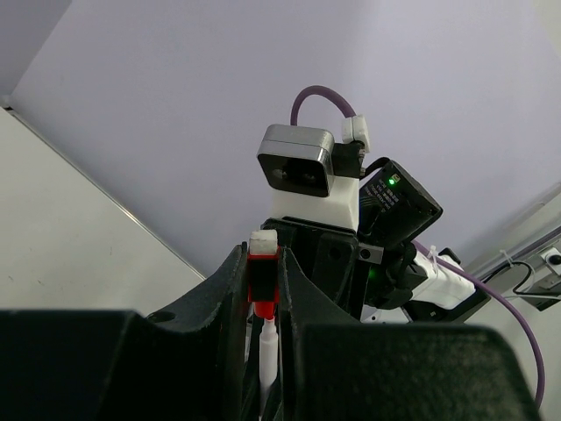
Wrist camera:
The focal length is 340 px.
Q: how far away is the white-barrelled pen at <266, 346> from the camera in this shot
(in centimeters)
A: ~17.4 centimeters
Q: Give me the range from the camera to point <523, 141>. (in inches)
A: ~28.5 inches
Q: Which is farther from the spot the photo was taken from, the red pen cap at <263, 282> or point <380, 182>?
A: point <380, 182>
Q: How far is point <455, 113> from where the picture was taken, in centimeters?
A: ~70.6 centimeters
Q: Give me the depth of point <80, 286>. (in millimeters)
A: ~542 millimeters
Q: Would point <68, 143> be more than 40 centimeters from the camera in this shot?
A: yes
